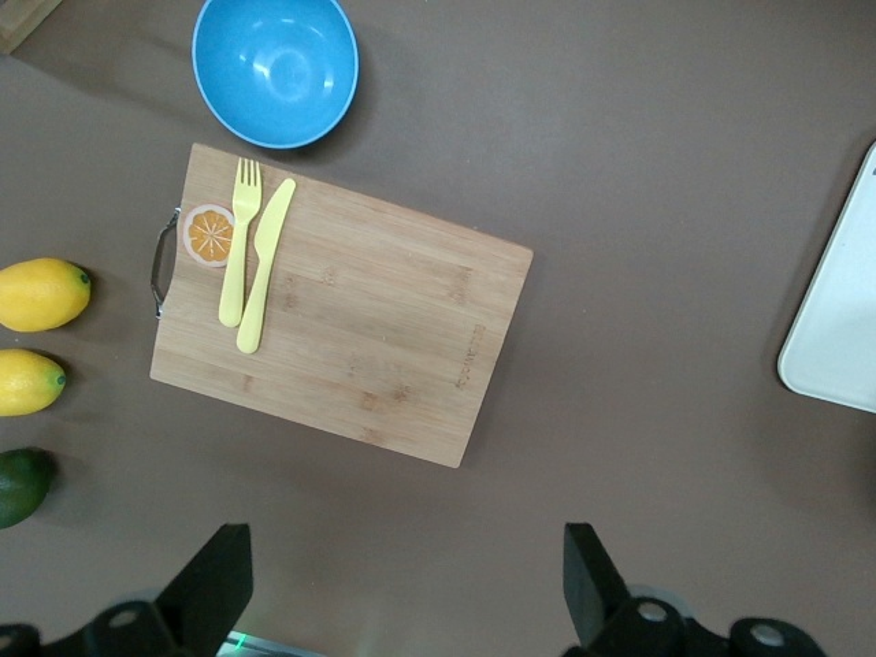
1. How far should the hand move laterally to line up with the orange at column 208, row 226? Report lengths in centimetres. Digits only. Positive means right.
-21
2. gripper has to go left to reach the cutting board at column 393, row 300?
Yes.
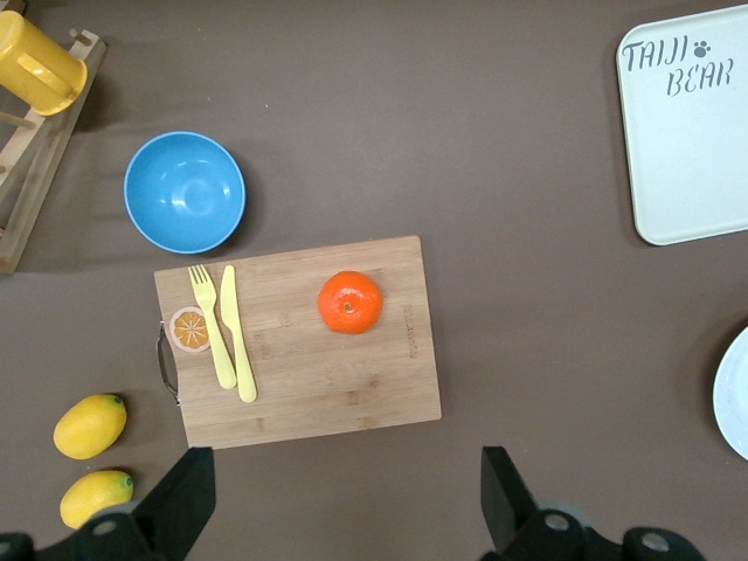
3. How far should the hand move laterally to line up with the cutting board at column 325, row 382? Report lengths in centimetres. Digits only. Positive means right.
-6
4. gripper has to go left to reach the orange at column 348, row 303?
Yes.
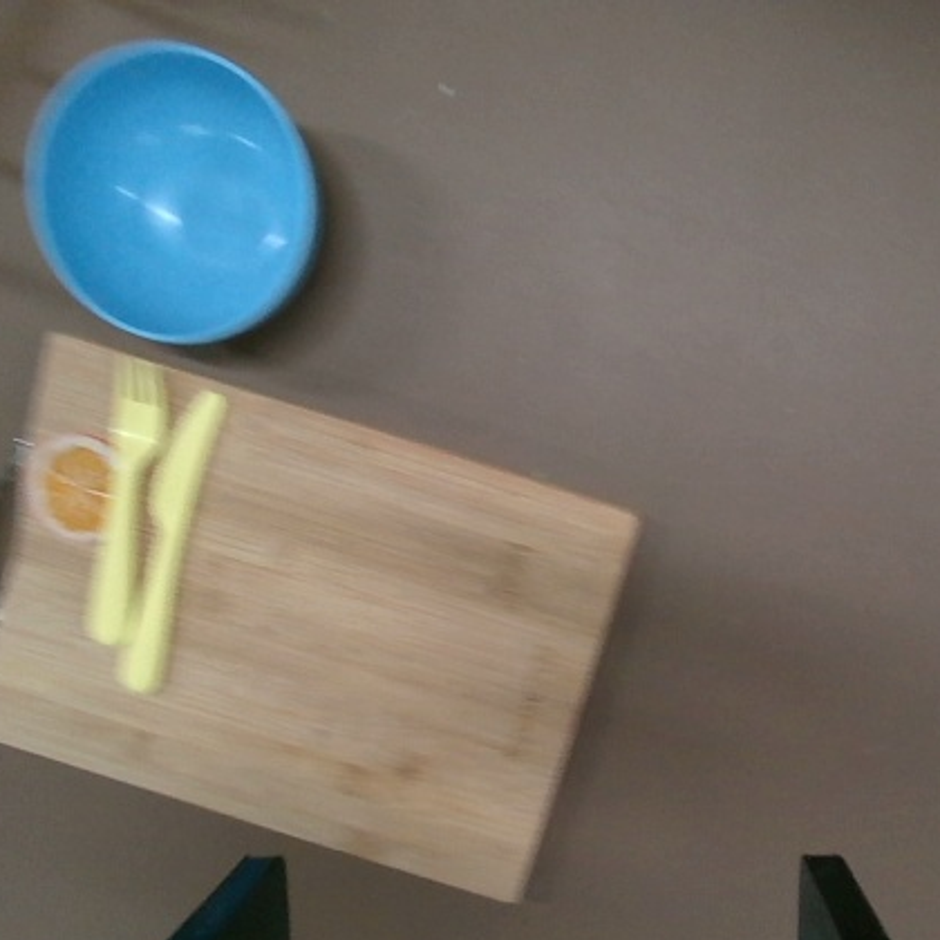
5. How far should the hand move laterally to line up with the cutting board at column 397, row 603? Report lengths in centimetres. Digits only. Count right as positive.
-10
